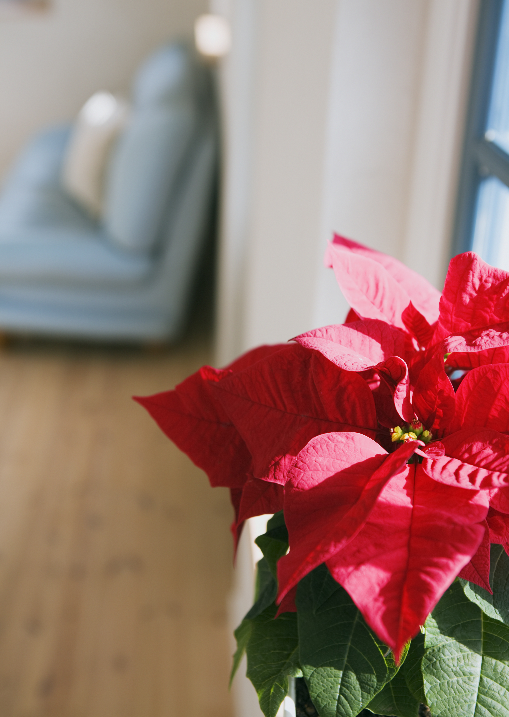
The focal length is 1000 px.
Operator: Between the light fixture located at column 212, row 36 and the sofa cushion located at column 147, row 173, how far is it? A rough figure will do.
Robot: 0.48 m
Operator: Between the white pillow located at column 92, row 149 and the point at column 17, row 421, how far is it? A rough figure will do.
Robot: 1.01 m
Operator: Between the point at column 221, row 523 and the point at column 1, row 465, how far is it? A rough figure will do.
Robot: 0.63 m
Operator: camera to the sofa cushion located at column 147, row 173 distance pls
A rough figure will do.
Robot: 3.00 m
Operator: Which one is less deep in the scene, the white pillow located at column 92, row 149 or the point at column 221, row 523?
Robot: The point at column 221, row 523
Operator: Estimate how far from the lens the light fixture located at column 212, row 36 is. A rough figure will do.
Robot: 3.08 m
